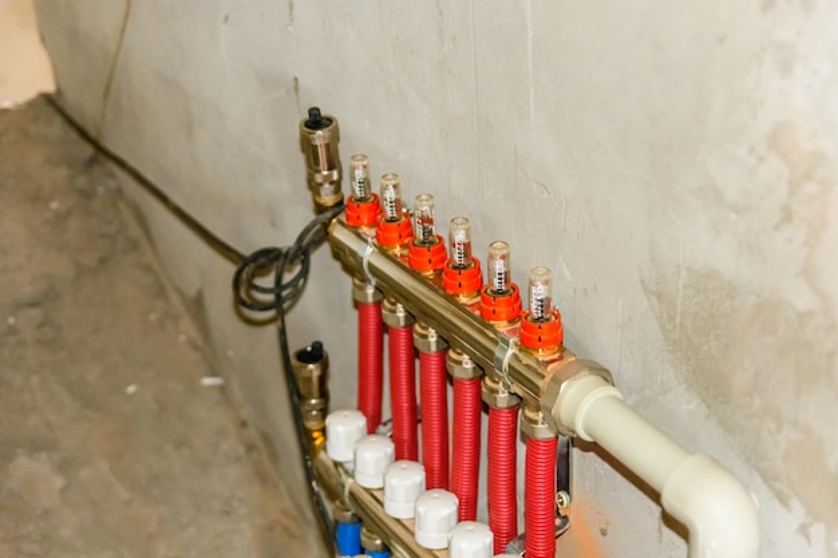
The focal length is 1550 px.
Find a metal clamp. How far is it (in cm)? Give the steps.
Pixel: (505, 359)
Edge pixels: (504, 387), (505, 336)
Span in pixels = √((505 - 504)² + (387 - 336)²) = 51 px
True span ≈ 3.8 cm
Depth = focal length × true span / span in pixels = 1550 × 3.8 / 51 = 115.5 cm
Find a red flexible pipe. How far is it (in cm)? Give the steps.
Pixel: (502, 477)
Edge pixels: (502, 410), (502, 553)
Span in pixels = 553 - 410 = 143 px
True span ≈ 11.3 cm
Depth = focal length × true span / span in pixels = 1550 × 11.3 / 143 = 122.5 cm
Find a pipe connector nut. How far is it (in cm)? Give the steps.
Pixel: (561, 387)
Edge pixels: (546, 420), (588, 360)
Span in pixels = √((588 - 546)² + (420 - 360)²) = 73 px
True span ≈ 5.2 cm
Depth = focal length × true span / span in pixels = 1550 × 5.2 / 73 = 110.4 cm
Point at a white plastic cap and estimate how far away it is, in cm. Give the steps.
Pixel: (435, 518)
Edge pixels: (430, 547), (441, 489)
Span in pixels = √((441 - 430)² + (547 - 489)²) = 59 px
True span ≈ 4.8 cm
Depth = focal length × true span / span in pixels = 1550 × 4.8 / 59 = 126.1 cm
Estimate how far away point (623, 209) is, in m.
1.080
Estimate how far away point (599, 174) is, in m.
1.091
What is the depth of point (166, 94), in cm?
167.6
